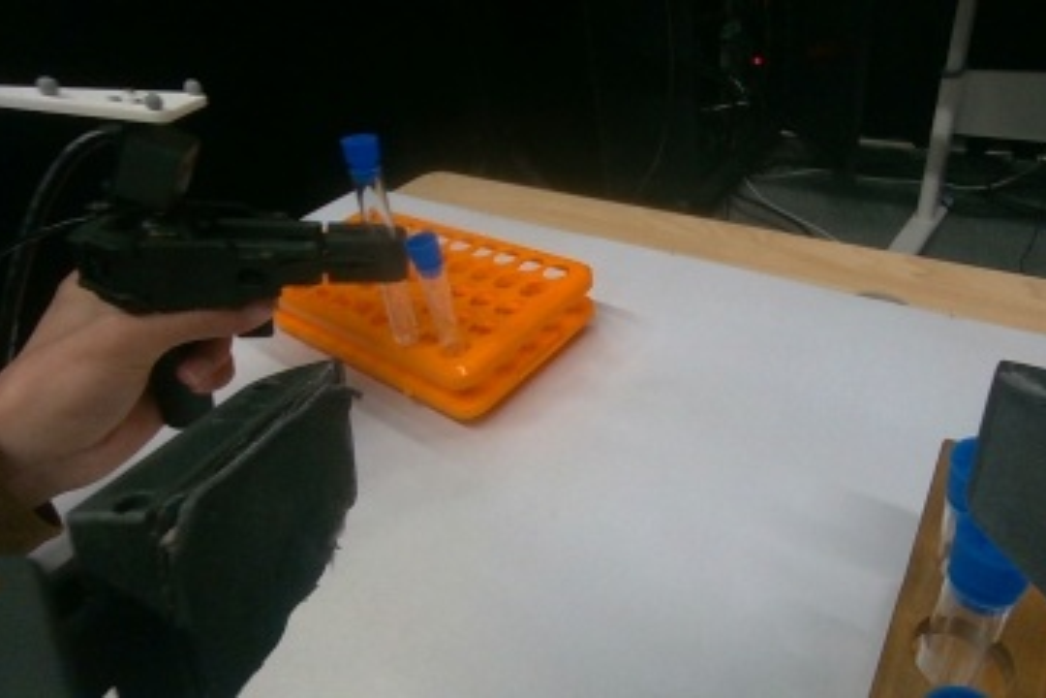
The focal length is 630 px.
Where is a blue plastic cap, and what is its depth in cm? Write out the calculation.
Location: (986, 577)
Edge pixels: (954, 545), (1008, 605)
Apparent size = sqrt((1008 - 954)^2 + (605 - 545)^2) = 81 px
Physical size: about 1.6 cm
Distance = focal length * physical size / apparent size = 630 * 1.6 / 81 = 12.4 cm
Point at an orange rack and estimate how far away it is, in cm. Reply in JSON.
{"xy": [521, 286], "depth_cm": 39.6}
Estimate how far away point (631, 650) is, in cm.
25.3
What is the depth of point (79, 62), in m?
0.916
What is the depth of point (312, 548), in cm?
7.7
